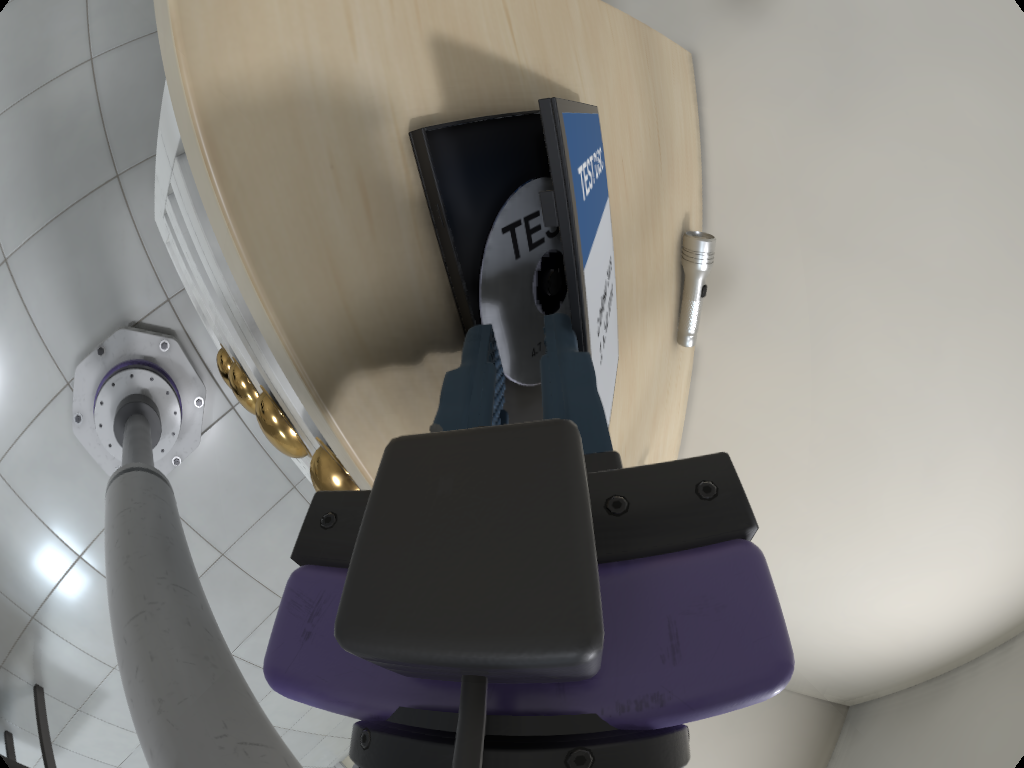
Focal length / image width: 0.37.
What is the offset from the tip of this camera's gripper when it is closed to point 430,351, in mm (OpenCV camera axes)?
(-39, 1, 0)

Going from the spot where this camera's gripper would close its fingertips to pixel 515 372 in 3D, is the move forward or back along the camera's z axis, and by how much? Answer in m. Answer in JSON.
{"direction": "forward", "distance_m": 0.045}

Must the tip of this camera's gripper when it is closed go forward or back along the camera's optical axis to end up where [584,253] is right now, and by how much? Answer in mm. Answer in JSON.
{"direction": "back", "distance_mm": 31}

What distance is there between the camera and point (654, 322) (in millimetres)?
408

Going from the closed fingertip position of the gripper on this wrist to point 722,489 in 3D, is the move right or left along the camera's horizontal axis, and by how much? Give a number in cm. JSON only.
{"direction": "right", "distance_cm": 3.5}

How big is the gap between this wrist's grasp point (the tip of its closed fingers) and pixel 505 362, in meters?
0.04

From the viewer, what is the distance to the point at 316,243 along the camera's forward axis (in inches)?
4.12

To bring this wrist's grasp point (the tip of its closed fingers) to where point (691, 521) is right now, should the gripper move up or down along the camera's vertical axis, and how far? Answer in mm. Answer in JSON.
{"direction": "down", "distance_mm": 40}

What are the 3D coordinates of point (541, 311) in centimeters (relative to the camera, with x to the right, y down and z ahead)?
(1.6, -4.0, 20.7)

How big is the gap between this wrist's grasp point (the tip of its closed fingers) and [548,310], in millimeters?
63

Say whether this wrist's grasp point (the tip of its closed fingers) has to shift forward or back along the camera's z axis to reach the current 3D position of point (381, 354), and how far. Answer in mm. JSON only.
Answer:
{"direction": "back", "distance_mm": 20}

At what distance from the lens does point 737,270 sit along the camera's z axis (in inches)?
21.27

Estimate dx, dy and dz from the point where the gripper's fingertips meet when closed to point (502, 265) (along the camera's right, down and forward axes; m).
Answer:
(-0.009, -0.040, 0.014)

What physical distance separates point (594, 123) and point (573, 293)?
0.372ft

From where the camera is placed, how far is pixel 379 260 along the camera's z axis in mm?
126

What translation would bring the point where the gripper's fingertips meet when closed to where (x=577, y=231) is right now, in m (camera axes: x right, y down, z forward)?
(0.016, -0.034, -0.043)

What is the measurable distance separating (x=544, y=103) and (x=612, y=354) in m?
0.17

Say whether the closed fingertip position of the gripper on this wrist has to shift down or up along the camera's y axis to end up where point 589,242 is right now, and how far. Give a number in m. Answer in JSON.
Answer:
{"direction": "up", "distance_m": 0.039}

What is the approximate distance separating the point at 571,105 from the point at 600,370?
118mm

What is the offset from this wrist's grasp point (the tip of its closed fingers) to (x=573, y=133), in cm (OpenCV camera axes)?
(1.6, -7.0, -4.9)
